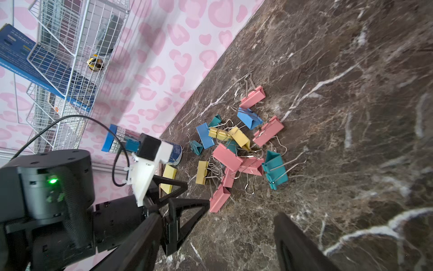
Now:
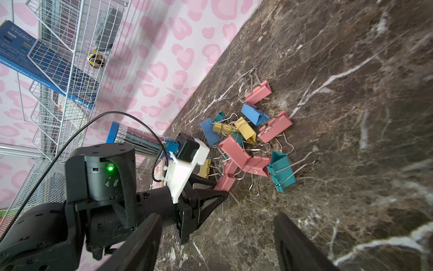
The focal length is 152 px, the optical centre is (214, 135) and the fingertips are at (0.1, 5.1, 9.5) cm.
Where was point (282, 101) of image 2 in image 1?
[275, 105]
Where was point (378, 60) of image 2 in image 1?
[359, 69]
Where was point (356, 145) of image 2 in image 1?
[341, 145]
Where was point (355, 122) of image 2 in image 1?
[340, 124]
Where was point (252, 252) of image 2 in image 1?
[248, 248]
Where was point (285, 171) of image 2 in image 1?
[279, 169]
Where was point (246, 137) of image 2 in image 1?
[240, 145]
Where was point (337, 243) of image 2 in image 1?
[325, 235]
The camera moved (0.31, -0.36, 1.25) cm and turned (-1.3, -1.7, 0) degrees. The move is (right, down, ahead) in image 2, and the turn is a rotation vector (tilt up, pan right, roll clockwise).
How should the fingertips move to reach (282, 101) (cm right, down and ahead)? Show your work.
Same point in image 1: (275, 105)
Lens distortion: small
With the camera's turn undone = (275, 105) rotated by (1.3, 1.7, 0) degrees = (281, 101)
Shift in x = 281 - 282 = -1 px, too small to triangulate
Depth by eye ~ 25.6 cm
Right of the camera ~ 11.4 cm
Down from the camera ~ -5.4 cm
Offset = (right, down, depth) - fingertips = (11.4, -5.4, 25.6) - (0.1, 5.1, 9.5) = (11.3, -10.5, 16.1) cm
Is that point where the fingertips would close? no
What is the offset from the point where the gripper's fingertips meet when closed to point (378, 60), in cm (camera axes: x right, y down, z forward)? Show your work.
Same point in image 1: (359, 69)
Lens distortion: small
With the camera's turn undone = (359, 69) rotated by (1.3, 1.7, 0) degrees = (369, 63)
Shift in x = 369 - 378 = -9 px, too small to triangulate
Depth by eye ~ 17.3 cm
Right of the camera ~ 18.7 cm
Down from the camera ~ -8.0 cm
Offset = (right, down, depth) - fingertips = (18.7, -8.0, 17.3) - (0.1, 5.1, 9.5) = (18.6, -13.1, 7.8) cm
Is that point where the fingertips would close? no
